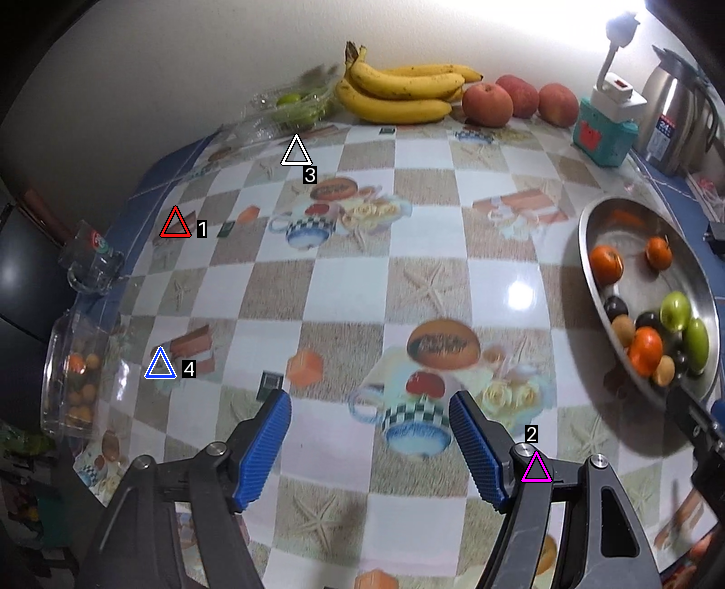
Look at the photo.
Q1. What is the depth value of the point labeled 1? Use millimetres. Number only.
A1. 324

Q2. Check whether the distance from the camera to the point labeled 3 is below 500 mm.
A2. Yes

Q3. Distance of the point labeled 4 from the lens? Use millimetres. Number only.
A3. 233

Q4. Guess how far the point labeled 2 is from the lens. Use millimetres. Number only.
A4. 61

